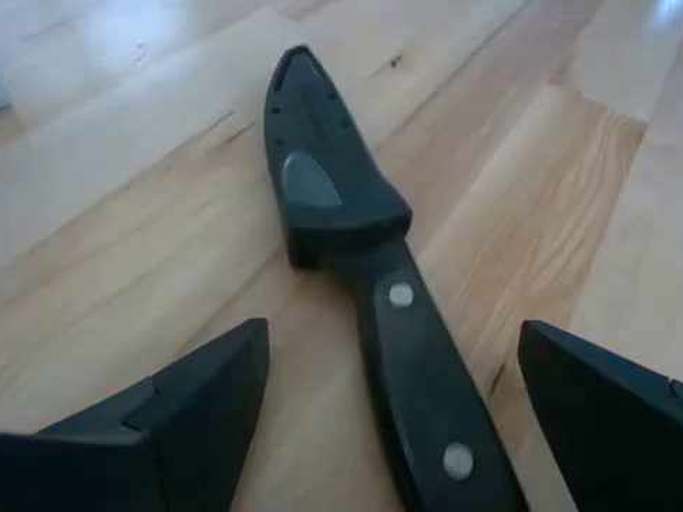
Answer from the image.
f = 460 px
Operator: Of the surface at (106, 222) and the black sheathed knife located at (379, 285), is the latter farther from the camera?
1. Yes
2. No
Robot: 2
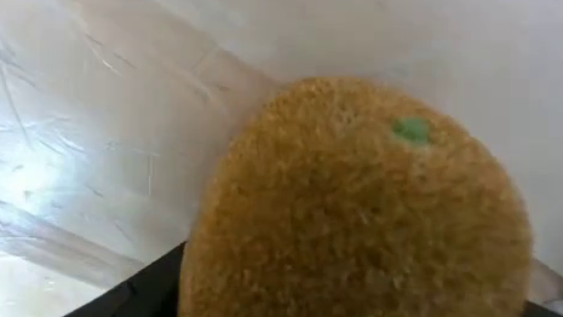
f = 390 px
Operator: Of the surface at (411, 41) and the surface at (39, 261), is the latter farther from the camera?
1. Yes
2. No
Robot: 1
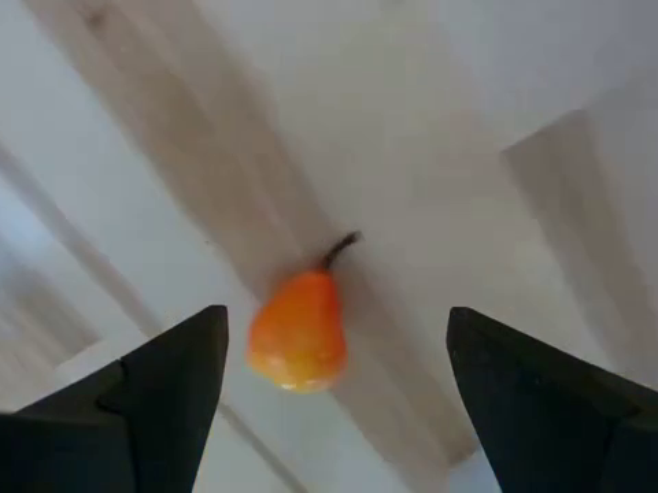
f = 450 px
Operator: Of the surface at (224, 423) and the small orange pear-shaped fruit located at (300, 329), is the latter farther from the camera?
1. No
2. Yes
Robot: 1
